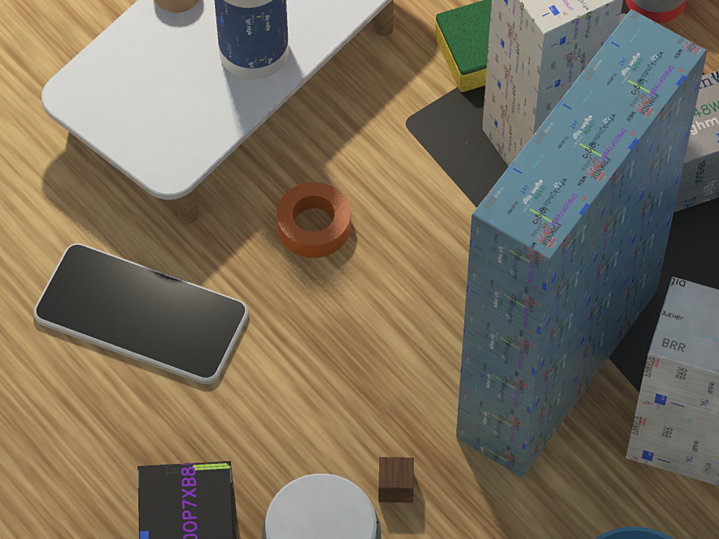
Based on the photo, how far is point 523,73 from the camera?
1.790 metres

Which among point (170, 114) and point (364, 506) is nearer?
point (364, 506)

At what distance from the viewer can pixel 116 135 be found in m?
1.852

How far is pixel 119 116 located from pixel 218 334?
182 mm

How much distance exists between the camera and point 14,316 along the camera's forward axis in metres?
1.852

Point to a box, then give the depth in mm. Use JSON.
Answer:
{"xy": [574, 240], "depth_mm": 1535}

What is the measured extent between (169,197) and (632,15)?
0.410 m

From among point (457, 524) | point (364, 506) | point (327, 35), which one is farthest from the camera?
point (327, 35)

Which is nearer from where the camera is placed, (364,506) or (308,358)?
(364,506)

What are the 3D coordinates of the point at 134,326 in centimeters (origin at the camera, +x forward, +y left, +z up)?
(183.8, 16.8, -4.3)

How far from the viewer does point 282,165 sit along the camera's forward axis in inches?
75.49

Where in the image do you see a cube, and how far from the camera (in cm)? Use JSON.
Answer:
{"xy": [396, 479], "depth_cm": 175.8}

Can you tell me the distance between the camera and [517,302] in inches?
62.08

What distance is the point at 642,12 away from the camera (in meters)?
1.975

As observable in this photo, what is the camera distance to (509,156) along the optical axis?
1901 mm

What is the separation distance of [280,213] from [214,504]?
276 mm

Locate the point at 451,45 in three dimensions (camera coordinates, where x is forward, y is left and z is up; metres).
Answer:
(1.935, -0.072, 0.175)

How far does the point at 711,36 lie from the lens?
1.976 metres

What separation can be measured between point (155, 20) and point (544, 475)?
0.464 metres
